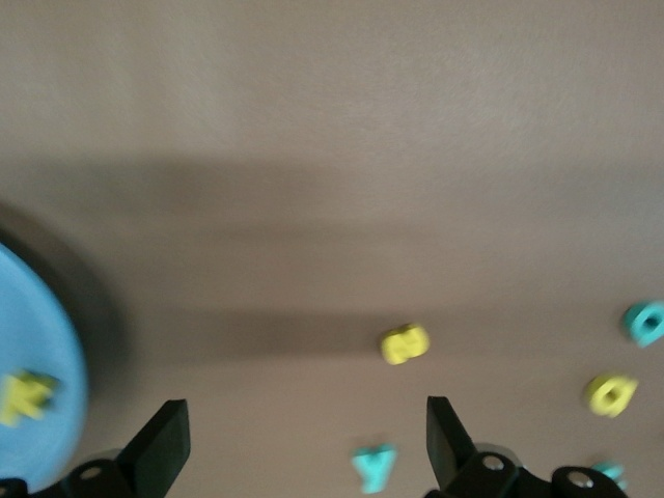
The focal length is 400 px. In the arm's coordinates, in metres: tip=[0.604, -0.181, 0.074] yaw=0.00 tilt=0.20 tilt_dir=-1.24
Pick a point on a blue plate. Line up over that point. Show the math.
Blue plate: pixel (37, 342)
Going straight down, the gripper lands at: (308, 320)
Offset right in the picture ≈ -0.156 m
Offset up in the picture ≈ -0.004 m
Picture right, in the arm's axes = (cos(yaw), sin(yaw)) = (cos(0.00), sin(0.00)) = (1.000, 0.000)
Picture up, in the arm's axes = (-sin(yaw), cos(yaw)) = (0.000, 1.000)
Move = offset right × picture right + offset up × picture up = -0.156 × (1.000, 0.000) + (-0.004) × (0.000, 1.000) = (-0.156, -0.004) m
Target = tip + move = (0.604, -0.181) + (-0.156, -0.004) = (0.448, -0.185) m
Length of the move = √((-0.156)² + (-0.004)²) = 0.156 m
Lined up before the move (within 0.02 m)? 0.156 ≥ 0.02, so no
